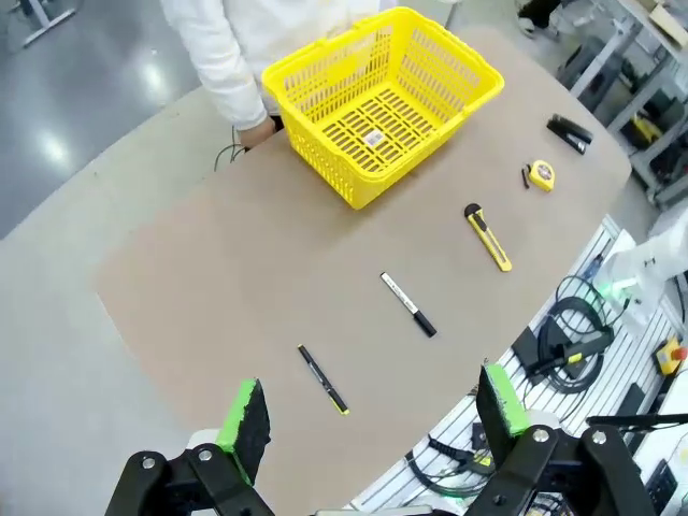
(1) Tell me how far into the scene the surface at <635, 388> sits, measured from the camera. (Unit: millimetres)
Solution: Approx. 776 millimetres.
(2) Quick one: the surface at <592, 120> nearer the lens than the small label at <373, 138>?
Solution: No.
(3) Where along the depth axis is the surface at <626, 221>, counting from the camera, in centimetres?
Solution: Approx. 184.6 centimetres.
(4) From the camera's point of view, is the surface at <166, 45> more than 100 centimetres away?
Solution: Yes.
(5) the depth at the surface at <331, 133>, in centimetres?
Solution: Approx. 73.4 centimetres.
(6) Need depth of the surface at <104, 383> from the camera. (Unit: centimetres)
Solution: Approx. 134.8 centimetres.
